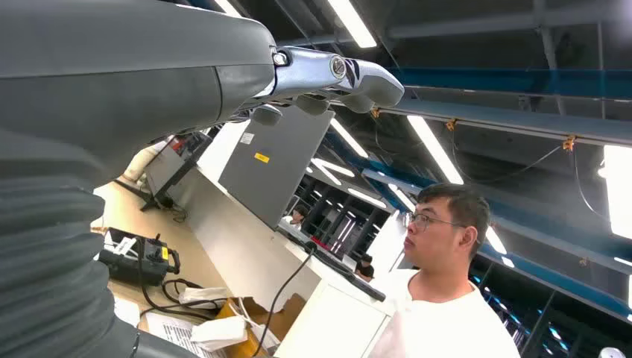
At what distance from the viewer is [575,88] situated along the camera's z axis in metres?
2.086

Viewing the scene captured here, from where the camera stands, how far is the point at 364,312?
56.2cm

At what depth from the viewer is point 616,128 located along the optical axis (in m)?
1.995

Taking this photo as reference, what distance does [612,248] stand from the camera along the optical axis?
3.305m

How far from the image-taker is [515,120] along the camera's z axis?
7.937 ft

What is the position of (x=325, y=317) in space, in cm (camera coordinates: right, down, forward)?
(1.4, 21.6, 51.0)

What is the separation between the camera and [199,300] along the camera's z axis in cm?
65.9

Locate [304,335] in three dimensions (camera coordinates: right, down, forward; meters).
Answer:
(-0.018, 0.236, 0.492)

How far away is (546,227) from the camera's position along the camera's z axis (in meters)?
3.768

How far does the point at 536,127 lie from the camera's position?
2293 mm

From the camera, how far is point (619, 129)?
1980 mm
